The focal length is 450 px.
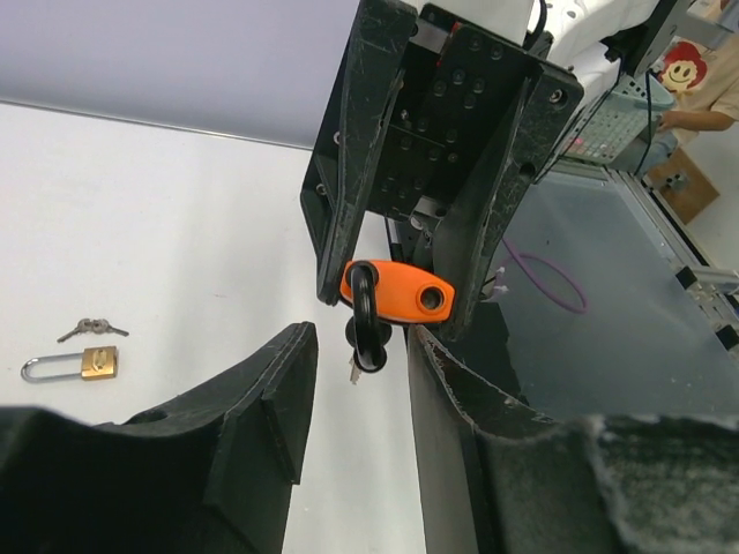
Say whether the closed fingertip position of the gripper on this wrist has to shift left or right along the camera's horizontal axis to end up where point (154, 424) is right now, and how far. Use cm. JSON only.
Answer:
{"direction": "left", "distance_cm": 2.7}

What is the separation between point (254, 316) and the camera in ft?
1.63

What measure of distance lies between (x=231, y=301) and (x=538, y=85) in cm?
39.9

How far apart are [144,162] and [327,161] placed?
0.49 m

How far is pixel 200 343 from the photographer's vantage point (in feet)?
1.51

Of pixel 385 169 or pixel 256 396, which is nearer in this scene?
pixel 256 396

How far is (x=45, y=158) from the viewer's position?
22.17 inches

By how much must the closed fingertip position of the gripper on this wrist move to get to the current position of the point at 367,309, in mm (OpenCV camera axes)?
(2, -7, -5)

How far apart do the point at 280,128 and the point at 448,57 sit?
1.978 feet

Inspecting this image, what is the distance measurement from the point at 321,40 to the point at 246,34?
0.344 ft

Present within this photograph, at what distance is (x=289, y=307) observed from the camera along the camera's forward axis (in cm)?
51.7

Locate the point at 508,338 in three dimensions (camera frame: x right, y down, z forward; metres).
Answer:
(0.171, 0.073, 0.578)

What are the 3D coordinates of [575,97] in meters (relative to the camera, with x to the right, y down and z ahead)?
(0.088, -0.081, 0.197)

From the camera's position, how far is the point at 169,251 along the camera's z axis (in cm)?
52.2

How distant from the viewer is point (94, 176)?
1.853 feet

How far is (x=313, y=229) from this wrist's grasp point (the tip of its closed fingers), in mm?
85

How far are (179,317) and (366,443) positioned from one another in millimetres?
232

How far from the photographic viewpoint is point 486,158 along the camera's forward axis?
0.719 ft

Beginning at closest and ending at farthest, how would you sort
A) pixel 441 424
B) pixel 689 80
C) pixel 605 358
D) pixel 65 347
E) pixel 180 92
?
pixel 441 424 → pixel 65 347 → pixel 605 358 → pixel 180 92 → pixel 689 80

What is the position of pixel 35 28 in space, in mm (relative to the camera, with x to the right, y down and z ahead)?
(-452, -337, 596)

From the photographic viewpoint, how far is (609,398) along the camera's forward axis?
22.03 inches

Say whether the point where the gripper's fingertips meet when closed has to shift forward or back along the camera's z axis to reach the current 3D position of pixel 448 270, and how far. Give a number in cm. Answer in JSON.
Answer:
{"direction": "forward", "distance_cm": 7.1}

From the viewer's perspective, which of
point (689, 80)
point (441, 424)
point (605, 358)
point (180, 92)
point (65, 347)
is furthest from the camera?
point (689, 80)

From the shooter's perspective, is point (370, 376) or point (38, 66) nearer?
point (370, 376)

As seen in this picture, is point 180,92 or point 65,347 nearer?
point 65,347

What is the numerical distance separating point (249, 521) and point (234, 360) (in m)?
0.40

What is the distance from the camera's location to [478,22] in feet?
0.66
